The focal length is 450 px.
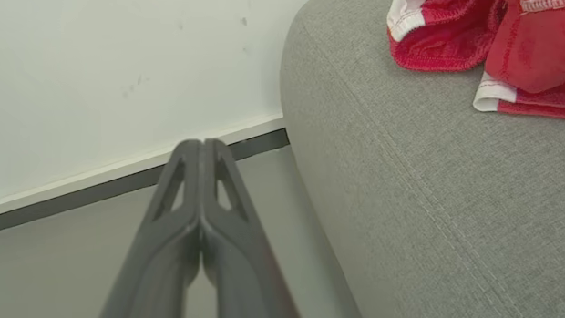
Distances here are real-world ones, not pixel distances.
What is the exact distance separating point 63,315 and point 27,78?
360 mm

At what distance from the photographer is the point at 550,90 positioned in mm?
267

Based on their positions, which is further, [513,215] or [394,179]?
[394,179]

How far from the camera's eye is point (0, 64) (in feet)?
1.920

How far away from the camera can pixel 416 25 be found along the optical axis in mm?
311

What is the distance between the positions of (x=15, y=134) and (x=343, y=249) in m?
0.561

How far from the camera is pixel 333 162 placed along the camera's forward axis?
15.19 inches

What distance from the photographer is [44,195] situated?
73.6 centimetres

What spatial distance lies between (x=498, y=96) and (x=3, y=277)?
774mm

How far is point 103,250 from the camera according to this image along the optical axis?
0.710 metres

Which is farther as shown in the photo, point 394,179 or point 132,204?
point 132,204

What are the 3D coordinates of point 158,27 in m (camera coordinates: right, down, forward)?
(-0.175, -0.188, 0.606)

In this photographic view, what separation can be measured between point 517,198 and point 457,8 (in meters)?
0.131

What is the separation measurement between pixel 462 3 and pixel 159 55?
44.9 centimetres

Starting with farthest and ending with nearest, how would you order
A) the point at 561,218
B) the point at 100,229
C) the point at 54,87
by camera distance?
the point at 100,229 > the point at 54,87 > the point at 561,218

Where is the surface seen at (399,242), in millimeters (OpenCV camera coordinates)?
(74, 53, 299)

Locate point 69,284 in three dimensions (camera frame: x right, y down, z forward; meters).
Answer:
(-0.336, 0.200, 0.672)

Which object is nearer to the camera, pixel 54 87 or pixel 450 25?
pixel 450 25

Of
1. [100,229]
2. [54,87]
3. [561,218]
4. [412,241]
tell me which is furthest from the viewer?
[100,229]

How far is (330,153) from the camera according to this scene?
388mm

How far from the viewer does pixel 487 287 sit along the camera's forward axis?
241 mm

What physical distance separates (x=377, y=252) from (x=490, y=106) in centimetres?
12.1

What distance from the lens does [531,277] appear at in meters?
0.229
